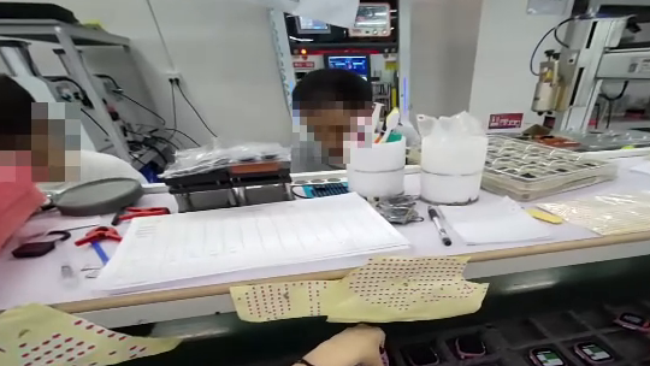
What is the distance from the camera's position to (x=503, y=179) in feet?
1.88

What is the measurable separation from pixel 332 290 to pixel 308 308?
1.57 inches

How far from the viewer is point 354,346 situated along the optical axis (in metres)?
0.36

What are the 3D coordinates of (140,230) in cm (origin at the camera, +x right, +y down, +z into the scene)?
(-22.1, 8.2, 50.6)

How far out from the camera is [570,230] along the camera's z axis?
0.41 m

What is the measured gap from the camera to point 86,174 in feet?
4.23

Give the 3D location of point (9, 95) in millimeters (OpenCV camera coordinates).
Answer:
(-662, -216, 1057)

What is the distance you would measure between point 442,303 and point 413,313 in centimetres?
3.7

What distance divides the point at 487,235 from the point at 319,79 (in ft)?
2.45

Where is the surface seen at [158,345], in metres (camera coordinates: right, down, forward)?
(-0.183, 0.231, 0.402)

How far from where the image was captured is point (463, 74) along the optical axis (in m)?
3.33

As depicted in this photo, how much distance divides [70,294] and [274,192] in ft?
1.23

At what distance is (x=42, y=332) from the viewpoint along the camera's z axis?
0.36 metres

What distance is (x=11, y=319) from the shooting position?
0.34 metres

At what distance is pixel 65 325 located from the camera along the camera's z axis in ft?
1.17

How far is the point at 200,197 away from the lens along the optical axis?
2.206 ft

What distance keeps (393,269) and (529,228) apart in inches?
7.23

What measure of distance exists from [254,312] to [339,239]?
5.35 inches
